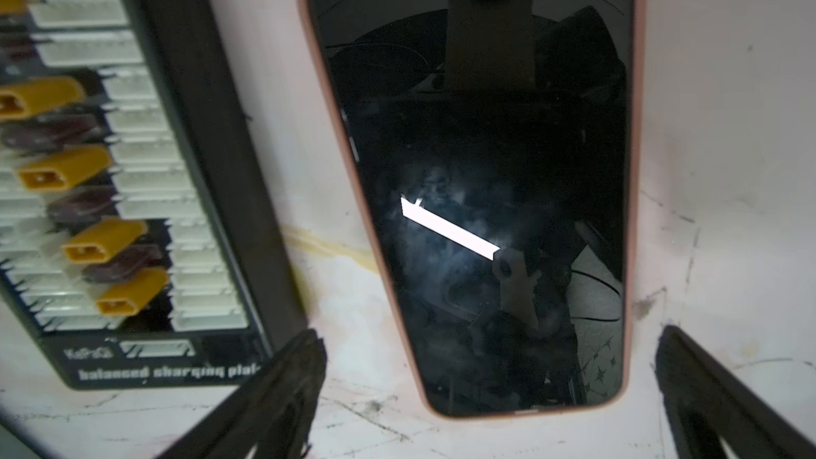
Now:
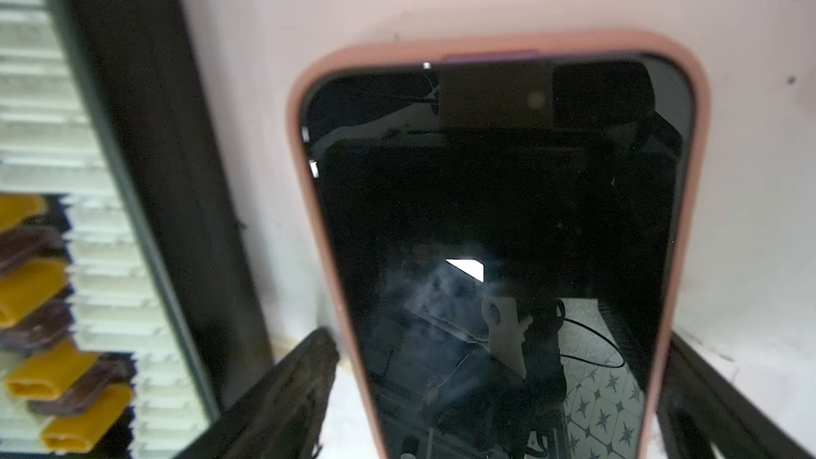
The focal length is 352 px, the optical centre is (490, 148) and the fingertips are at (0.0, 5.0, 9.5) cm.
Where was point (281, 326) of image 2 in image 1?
[289, 215]
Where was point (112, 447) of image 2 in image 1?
[154, 318]
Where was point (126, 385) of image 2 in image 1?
[162, 266]
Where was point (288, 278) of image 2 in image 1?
[290, 166]
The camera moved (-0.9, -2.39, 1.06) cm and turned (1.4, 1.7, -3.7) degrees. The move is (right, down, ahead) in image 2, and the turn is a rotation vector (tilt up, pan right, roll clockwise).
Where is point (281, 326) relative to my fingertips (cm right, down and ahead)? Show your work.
Match in image 1: (289, 215)
Lens distortion: small
Without the rotation = (289, 215) rotated by (-1.4, -1.7, 3.7) degrees = (270, 211)
Parallax in y = 211 - 326 = -115 px
Pixels from centre = 211 - 148 = 63 px
Depth = (focal length × move down - pixels from centre × move ahead) / parallax = (352 × (-2.39) - 63 × 1.06) / (-115) = (-841.28 - 66.78) / (-115) = -908.06 / (-115) = 7.9 cm
Right of the camera ≈ -4.7 cm
Down from the camera ≈ 3.8 cm
From the fingertips = (right, down, depth) - fingertips = (-4.7, 3.8, 7.9) - (0.0, 5.0, 9.5) = (-4.7, -1.2, -1.6) cm
Between the fingers? no
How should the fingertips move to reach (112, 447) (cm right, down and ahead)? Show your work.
Match in image 1: (154, 318)
Lens distortion: small
Without the rotation = (154, 318) rotated by (-1.4, -1.7, 3.7) degrees = (118, 311)
Parallax in y = 311 - 447 = -136 px
Pixels from centre = 311 - 148 = 163 px
Depth = (focal length × move down - pixels from centre × move ahead) / parallax = (352 × (-2.39) - 163 × 1.06) / (-136) = (-841.28 - 172.78) / (-136) = -1014.06 / (-136) = 7.5 cm
Right of the camera ≈ -8.1 cm
Down from the camera ≈ 6.0 cm
From the fingertips = (right, down, depth) - fingertips = (-8.1, 6.0, 7.5) - (0.0, 5.0, 9.5) = (-8.1, 1.0, -2.0) cm
Between the fingers? no
